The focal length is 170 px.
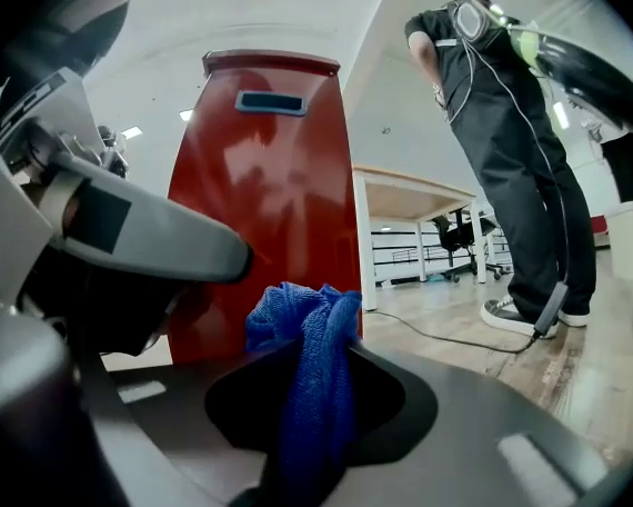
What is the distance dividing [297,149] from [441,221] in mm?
1951

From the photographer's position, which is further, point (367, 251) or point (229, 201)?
point (367, 251)

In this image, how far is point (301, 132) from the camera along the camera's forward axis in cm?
16.3

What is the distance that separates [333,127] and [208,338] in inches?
10.06

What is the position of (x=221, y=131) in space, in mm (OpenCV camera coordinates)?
(-101, -128, 144)

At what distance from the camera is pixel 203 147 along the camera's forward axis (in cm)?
13.9

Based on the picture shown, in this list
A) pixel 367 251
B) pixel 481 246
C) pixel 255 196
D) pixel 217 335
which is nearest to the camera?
pixel 217 335

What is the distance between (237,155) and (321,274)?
14.5cm

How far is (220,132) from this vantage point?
0.143 m

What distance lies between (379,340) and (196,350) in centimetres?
43.6

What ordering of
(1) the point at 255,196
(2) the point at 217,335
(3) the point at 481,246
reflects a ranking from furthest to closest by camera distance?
(3) the point at 481,246
(1) the point at 255,196
(2) the point at 217,335

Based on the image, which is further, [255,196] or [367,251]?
[367,251]

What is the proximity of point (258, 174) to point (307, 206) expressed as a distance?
0.057 meters

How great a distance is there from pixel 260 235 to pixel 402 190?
105.0 centimetres

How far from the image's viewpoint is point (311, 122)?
16.7cm

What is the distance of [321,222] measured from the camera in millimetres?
163

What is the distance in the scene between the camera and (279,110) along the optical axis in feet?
0.508

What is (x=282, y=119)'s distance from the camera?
15.8cm

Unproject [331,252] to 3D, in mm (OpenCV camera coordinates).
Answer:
(15, -1, 163)

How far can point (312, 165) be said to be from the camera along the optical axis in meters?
0.165

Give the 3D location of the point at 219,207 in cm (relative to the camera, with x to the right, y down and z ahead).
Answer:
(-8.9, -4.2, 14.1)

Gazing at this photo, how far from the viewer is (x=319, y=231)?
0.162 meters

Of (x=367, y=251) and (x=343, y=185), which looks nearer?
(x=343, y=185)
